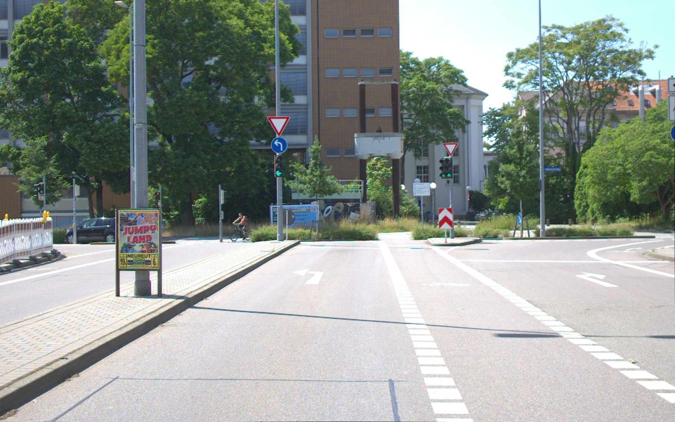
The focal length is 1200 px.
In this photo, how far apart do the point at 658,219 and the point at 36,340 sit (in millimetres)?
71876

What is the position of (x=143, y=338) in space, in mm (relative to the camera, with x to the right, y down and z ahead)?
(-2094, 1422, 13135)

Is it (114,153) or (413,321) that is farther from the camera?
(114,153)

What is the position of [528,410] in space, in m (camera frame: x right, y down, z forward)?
(1.45, 1.52, 9.04)

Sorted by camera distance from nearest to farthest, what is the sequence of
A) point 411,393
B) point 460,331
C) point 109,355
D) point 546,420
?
point 546,420 < point 411,393 < point 109,355 < point 460,331

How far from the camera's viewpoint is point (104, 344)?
11.9 m

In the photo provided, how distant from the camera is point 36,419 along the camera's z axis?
8470mm

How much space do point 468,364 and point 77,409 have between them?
4.26m

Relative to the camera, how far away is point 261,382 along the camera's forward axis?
10.4 metres

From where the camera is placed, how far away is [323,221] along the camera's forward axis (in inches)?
2846

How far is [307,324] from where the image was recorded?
15342mm

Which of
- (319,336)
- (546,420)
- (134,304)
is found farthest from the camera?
(134,304)

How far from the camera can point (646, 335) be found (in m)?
14.6

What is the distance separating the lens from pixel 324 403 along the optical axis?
366 inches

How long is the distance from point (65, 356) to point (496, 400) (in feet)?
13.1

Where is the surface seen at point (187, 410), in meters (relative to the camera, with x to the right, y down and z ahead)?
(-1.09, 1.49, 8.89)

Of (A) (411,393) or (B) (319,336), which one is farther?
(B) (319,336)

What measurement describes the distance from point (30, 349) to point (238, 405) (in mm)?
3001

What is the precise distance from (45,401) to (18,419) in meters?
0.84

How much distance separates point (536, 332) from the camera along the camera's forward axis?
580 inches

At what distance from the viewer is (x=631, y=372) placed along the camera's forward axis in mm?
11264

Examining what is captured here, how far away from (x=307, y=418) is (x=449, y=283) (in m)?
14.9

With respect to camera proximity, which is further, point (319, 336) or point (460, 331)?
point (460, 331)
